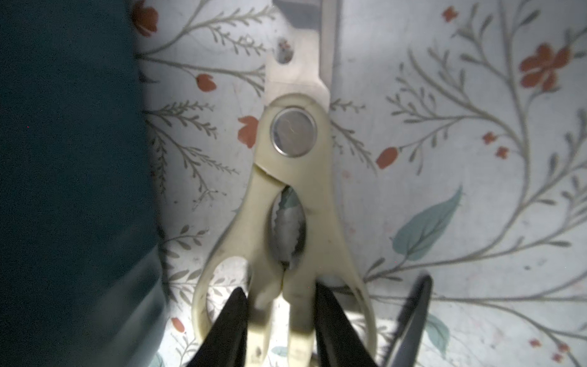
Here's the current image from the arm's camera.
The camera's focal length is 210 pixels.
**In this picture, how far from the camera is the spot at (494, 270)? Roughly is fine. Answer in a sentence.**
Seen from the camera, the spot at (494, 270) lies at a depth of 9 cm.

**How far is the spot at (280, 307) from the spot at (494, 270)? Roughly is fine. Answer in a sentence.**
Measured point to point, the spot at (280, 307) and the spot at (494, 270) are 9 cm apart.

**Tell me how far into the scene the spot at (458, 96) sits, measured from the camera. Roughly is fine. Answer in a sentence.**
The spot at (458, 96) appears at a camera distance of 7 cm.

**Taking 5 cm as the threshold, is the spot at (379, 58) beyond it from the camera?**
Yes

